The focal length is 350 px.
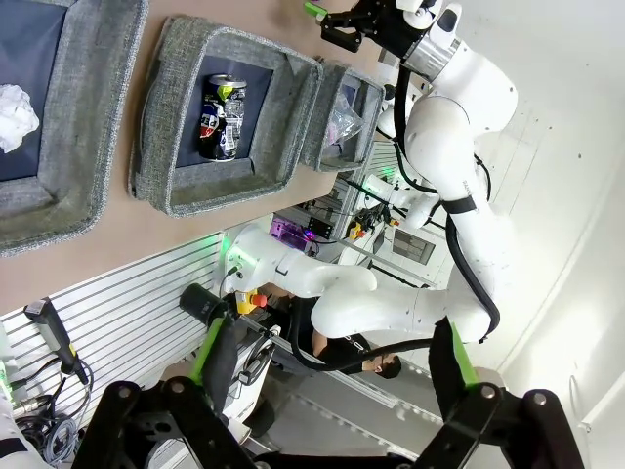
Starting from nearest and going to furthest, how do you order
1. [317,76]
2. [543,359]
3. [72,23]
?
1. [72,23]
2. [317,76]
3. [543,359]

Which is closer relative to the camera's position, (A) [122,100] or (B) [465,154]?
(A) [122,100]

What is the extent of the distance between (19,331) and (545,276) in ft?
11.96

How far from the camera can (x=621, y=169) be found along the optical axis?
2334 mm

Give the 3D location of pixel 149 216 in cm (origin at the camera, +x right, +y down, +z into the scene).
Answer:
(-22.8, -3.1, 44.6)

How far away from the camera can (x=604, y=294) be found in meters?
2.06

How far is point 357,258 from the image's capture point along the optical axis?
238.7cm

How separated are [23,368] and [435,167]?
0.74 metres

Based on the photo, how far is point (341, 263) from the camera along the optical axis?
6.964ft

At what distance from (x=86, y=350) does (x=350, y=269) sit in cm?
67.4

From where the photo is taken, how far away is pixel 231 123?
0.45 m

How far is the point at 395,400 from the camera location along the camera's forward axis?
3110 millimetres

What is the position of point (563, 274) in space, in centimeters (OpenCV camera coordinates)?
(231.1, 32.4, 276.4)

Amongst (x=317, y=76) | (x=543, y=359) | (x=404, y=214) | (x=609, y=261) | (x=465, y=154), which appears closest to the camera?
(x=465, y=154)

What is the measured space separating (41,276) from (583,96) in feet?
12.12

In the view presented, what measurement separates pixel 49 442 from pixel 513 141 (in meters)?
3.57

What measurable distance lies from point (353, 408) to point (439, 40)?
3169mm

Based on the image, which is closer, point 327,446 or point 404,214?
point 404,214

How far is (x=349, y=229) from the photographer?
2094 mm

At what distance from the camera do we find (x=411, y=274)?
2.90 meters

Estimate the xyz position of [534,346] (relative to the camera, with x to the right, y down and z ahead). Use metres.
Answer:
(1.992, 0.981, 2.736)

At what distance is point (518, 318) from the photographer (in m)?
3.10

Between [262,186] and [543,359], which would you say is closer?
[262,186]
